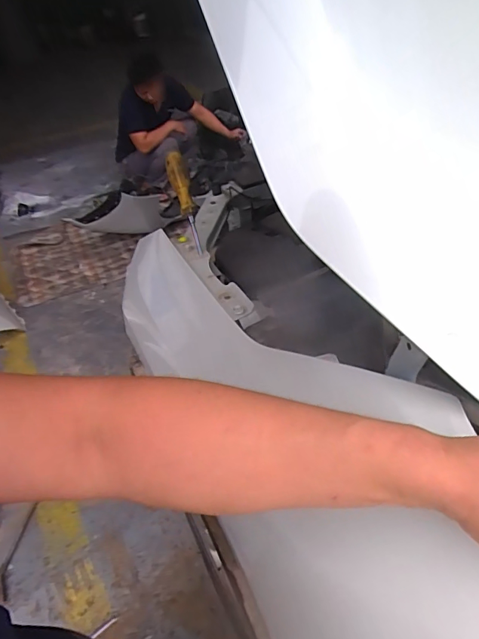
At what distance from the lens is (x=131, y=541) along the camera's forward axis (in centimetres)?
137.4

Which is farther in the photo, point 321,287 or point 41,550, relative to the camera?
point 41,550

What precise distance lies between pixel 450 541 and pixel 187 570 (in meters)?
1.207

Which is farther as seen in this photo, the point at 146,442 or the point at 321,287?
the point at 321,287

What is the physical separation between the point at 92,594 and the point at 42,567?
17.7 cm

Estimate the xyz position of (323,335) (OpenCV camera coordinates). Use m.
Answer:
(0.116, 0.022, 0.612)

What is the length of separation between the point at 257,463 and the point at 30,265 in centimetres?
248.7

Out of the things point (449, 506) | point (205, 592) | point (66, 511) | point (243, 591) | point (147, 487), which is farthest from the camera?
point (66, 511)

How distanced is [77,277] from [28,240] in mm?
519

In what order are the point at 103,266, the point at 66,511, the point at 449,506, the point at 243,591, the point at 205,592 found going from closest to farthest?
the point at 449,506
the point at 243,591
the point at 205,592
the point at 66,511
the point at 103,266

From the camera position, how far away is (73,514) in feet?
4.747

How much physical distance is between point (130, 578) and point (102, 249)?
1.719 metres

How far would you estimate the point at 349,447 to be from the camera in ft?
0.875

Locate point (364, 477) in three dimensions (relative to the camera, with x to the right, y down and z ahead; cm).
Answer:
(7.4, 9.4, 26.3)

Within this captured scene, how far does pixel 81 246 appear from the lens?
8.297 ft

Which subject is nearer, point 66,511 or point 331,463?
point 331,463

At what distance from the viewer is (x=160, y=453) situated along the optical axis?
276 mm

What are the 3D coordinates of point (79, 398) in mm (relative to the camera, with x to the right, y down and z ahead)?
(-104, 51, 289)

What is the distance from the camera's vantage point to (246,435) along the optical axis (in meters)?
0.273

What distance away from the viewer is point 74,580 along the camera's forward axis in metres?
1.307

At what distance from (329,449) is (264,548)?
46.9 cm

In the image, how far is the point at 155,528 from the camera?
1396 millimetres

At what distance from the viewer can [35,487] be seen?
0.268 meters
